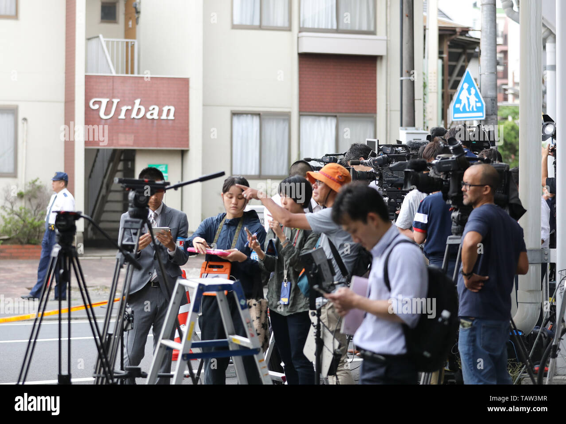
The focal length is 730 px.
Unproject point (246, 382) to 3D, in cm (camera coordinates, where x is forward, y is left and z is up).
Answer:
(501, 25, -117)

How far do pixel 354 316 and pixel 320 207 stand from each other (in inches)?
119

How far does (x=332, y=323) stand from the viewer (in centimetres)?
575

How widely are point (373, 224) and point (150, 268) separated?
3.00m

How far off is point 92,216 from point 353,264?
17722mm

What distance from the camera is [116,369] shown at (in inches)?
232

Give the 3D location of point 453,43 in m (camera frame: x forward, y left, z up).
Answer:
(35.18, -8.17, 8.12)

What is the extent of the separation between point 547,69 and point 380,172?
5.37 meters

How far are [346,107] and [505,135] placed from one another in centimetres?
3587

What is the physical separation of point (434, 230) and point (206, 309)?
218cm

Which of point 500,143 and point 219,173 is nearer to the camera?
point 219,173

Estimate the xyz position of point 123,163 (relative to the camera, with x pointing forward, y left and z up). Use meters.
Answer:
(21.96, 4.80, 1.46)

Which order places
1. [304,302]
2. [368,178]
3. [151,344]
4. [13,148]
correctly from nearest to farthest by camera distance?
[304,302] < [368,178] < [151,344] < [13,148]

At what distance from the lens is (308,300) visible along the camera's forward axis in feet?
19.1

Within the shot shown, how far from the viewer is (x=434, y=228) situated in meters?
6.60

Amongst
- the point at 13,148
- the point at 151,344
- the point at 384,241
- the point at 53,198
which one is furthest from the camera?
the point at 13,148

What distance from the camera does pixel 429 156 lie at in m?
6.96

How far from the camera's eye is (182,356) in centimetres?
458

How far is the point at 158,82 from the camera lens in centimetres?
1963

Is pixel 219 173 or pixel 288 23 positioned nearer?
pixel 219 173

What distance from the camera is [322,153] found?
2078 centimetres

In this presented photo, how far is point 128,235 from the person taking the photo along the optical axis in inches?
231
